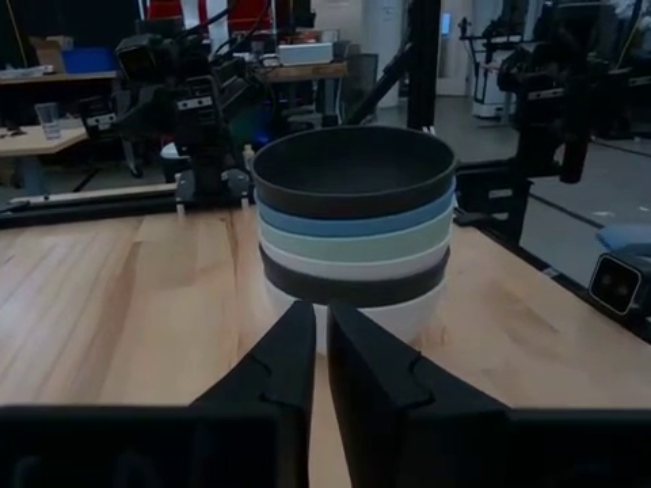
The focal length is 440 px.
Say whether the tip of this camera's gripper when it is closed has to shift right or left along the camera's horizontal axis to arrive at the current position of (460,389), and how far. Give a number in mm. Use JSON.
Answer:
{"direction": "right", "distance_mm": 19}

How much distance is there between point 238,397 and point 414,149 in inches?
13.03

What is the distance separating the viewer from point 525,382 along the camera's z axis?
34.6cm

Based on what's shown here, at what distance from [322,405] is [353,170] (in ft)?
0.650

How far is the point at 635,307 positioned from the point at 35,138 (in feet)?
7.709

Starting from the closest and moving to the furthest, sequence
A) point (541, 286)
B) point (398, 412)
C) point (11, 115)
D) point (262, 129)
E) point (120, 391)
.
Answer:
point (398, 412), point (120, 391), point (541, 286), point (262, 129), point (11, 115)

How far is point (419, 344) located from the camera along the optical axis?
39.0 cm

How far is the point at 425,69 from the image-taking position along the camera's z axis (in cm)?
73.3

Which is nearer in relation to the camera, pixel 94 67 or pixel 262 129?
pixel 262 129

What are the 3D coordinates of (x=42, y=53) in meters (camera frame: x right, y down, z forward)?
(-2.825, -1.906, 4.144)

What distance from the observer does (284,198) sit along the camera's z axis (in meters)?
0.291

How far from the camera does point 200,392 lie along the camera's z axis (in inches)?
13.03

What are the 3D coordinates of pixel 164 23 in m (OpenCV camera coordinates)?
(-0.219, -0.300, 0.580)

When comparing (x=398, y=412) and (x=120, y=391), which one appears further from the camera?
(x=120, y=391)

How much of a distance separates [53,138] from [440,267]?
7.166 feet

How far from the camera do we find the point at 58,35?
4198 millimetres

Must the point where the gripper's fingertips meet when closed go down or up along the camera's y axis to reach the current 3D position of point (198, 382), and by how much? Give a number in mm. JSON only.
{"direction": "down", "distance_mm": 90}

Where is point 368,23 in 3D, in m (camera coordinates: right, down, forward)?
(0.446, -2.357, 4.759)

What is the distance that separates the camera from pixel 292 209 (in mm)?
290

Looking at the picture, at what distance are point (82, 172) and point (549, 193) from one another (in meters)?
4.201

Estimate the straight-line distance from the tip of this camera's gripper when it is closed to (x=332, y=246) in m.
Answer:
0.180

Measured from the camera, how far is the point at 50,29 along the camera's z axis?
4177mm

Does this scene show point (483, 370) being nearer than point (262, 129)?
Yes

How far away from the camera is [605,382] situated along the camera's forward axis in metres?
0.347

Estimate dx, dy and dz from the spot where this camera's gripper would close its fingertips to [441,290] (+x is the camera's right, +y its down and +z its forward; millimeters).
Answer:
(87, 15, 233)

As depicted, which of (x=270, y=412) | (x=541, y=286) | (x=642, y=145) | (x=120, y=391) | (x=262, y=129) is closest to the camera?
(x=270, y=412)

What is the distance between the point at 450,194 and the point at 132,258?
42.4 centimetres
